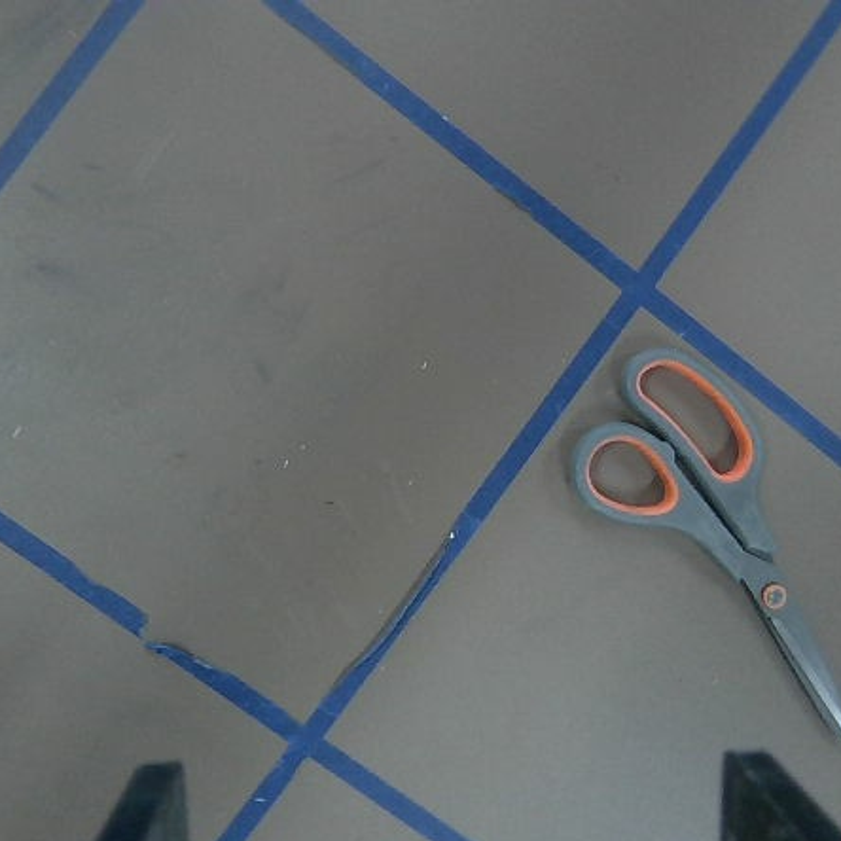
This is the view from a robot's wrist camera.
Question: Camera view: the scissors left or right of the gripper?
Answer: Right

Question: Does the robot need to move its hand up or down, as its camera sees things, to point at the scissors?
Answer: Up

Question: Would the scissors remain out ahead of the end effector after it moves 100 millimetres forward? Return a boolean.
Answer: True

